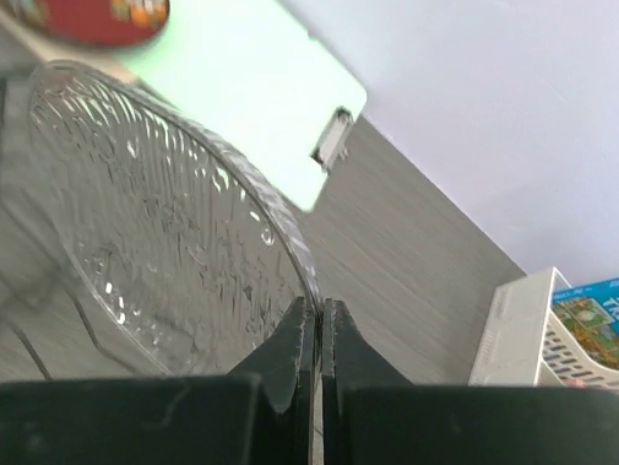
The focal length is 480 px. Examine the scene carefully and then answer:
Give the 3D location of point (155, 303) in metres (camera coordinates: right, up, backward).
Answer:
(-0.070, -0.033, -0.220)

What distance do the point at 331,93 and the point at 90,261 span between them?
0.428m

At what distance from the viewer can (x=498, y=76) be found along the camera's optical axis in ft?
1.837

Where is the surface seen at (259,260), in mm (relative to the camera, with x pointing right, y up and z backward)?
(-18, -10, -171)

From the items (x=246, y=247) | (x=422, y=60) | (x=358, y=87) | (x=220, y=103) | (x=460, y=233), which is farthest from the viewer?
(x=460, y=233)

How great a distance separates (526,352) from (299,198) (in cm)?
29.9

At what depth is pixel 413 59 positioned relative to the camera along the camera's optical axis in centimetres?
58.1

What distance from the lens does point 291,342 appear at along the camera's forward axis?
0.101 meters

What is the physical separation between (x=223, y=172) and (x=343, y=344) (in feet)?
0.288

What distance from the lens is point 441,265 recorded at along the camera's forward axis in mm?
607

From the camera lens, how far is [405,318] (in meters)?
0.524

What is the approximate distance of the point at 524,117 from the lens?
1.908ft

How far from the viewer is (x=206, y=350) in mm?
208

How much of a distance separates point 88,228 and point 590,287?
528 millimetres

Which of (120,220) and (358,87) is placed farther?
(358,87)

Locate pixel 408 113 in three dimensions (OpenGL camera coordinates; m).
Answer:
(0.130, 0.156, -0.630)

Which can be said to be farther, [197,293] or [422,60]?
[422,60]

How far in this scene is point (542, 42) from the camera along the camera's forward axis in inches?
20.44

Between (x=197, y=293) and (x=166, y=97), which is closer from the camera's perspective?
(x=197, y=293)

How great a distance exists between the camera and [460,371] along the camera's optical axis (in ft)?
1.783

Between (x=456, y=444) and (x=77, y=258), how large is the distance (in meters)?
0.225

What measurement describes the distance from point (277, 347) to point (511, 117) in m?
0.576

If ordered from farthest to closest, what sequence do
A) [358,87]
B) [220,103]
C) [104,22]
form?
1. [358,87]
2. [220,103]
3. [104,22]
